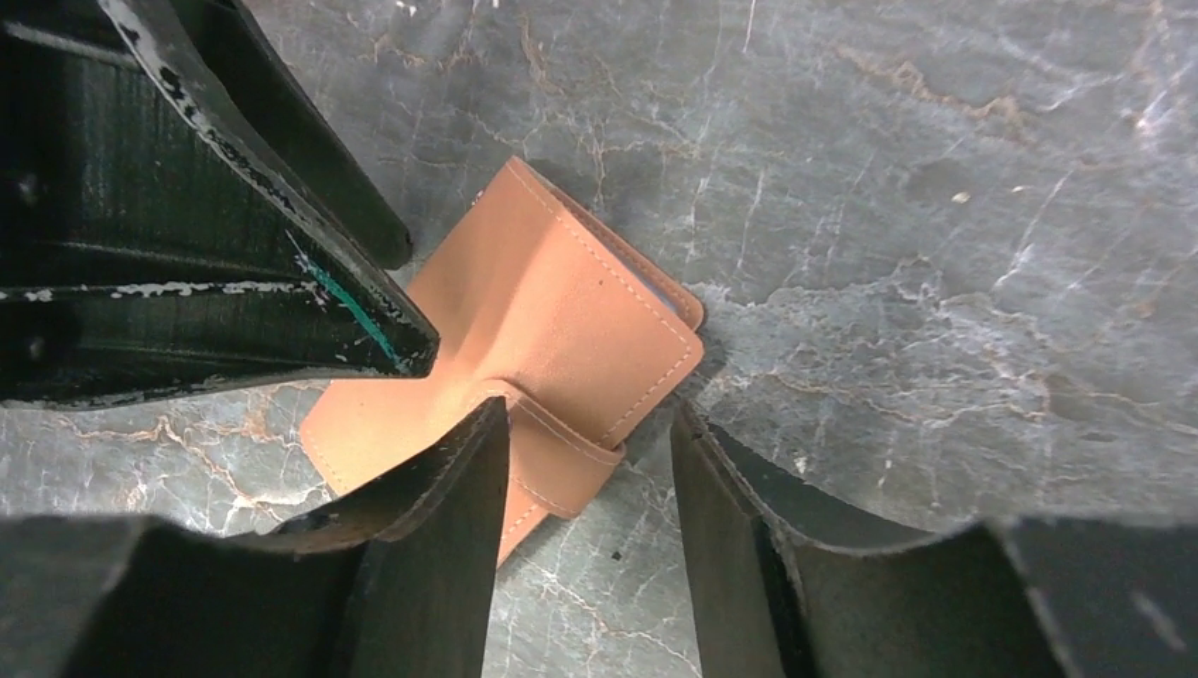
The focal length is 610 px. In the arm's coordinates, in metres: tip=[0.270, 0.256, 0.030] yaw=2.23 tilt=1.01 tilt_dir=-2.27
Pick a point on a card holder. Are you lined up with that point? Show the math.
Card holder: pixel (562, 318)
Going straight down, the gripper lands at: (599, 409)
Gap right in the image ≈ -0.008 m
Gap up in the image ≈ 0.023 m
Image right, in the arm's axes = (cos(yaw), sin(yaw)) = (cos(2.23), sin(2.23)) = (-0.612, 0.790)
Image up, in the arm's axes = (-sin(yaw), cos(yaw)) = (-0.790, -0.612)
Move = gap right × image right + gap up × image up = -0.008 × (-0.612, 0.790) + 0.023 × (-0.790, -0.612) = (-0.013, -0.020) m
Goal = tip + move = (0.270, 0.256) + (-0.013, -0.020) = (0.257, 0.236) m
Distance to move = √((-0.013)² + (-0.020)²) = 0.024 m
Lined up (within 0.02 m)? 0.024 ≥ 0.02, so no
